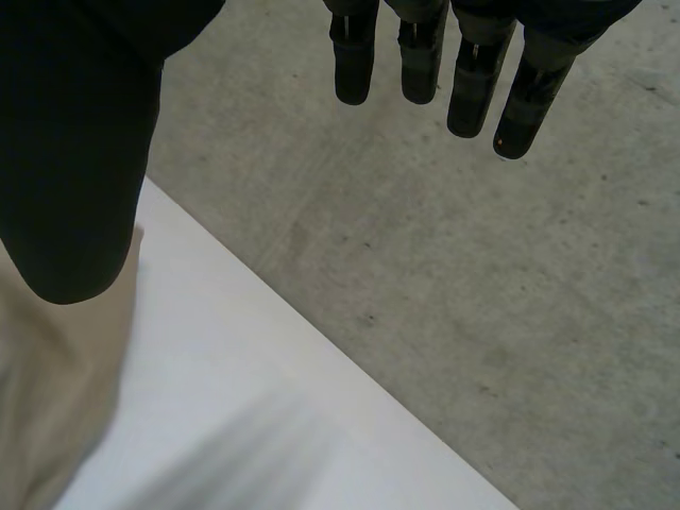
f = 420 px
The camera is separated from point (x=275, y=112) by 72 cm.
Out of the beige cloth @ (x=52, y=372) and the grey wall @ (x=477, y=298), the one further from the camera is the grey wall.
Checking point (x=286, y=63) against point (x=164, y=278), the one with less depth is point (x=164, y=278).
Between point (x=58, y=324) and point (x=383, y=357), the nearer to the camera turns out to be point (x=58, y=324).
Point (x=255, y=26) appears at a camera distance of 72 cm.
The straight-line distance between the grey wall @ (x=477, y=298) and the beige cloth @ (x=52, y=372) is 53 cm.
The z-distance from the camera to point (x=444, y=209) is 64 cm.
